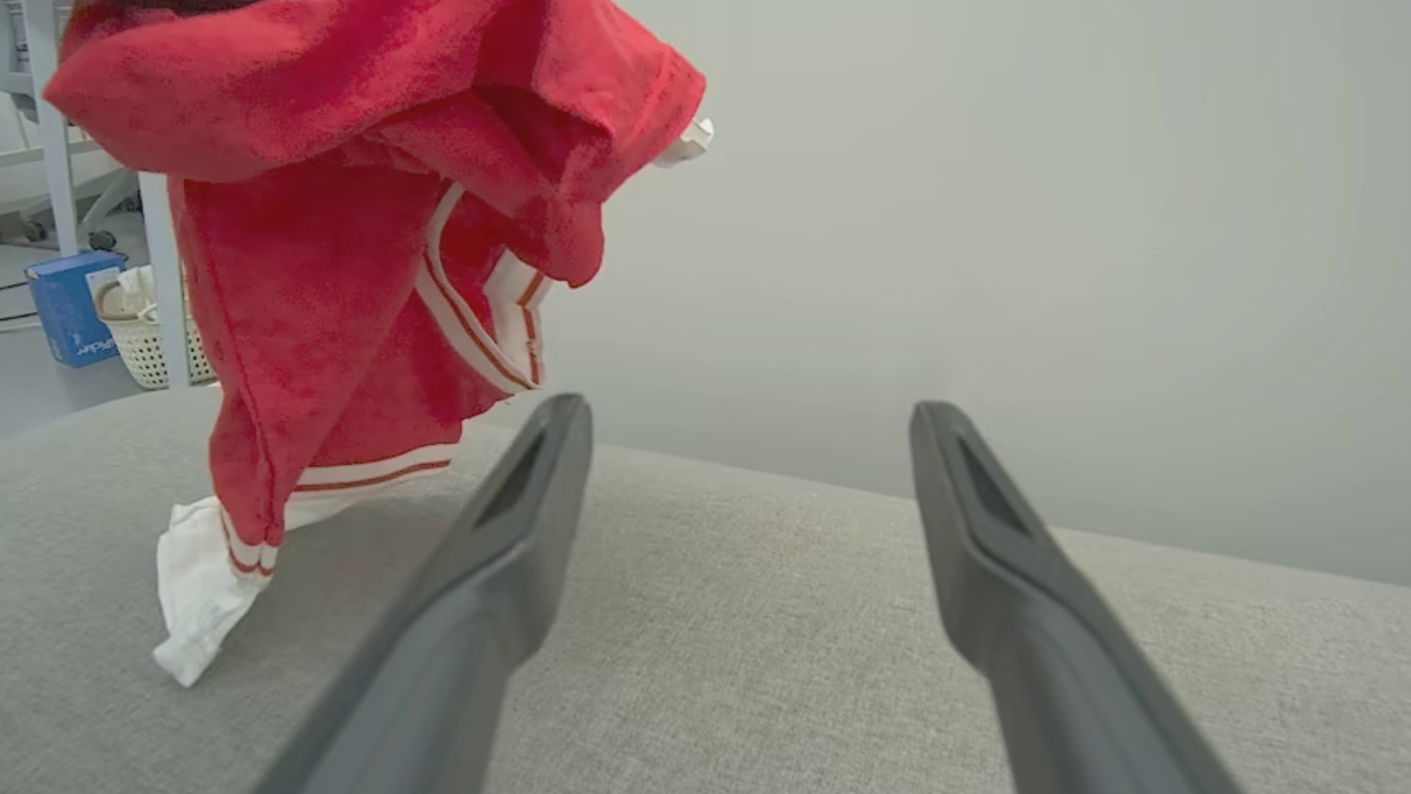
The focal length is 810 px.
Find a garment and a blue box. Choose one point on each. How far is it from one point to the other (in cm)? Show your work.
Garment: at (362, 201), depth ≈ 24.1 cm
Blue box: at (74, 308), depth ≈ 152.1 cm
Difference across the image ≈ 113.5 cm
Depth difference = 152.1 - 24.1 = 128.0 cm
Straight-line distance = √(difference across the image² + depth difference²) = √(113.5² + 128.0²) = 171.1 cm
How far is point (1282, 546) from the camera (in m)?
0.54
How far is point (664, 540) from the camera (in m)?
0.37
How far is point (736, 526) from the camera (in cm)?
38.3
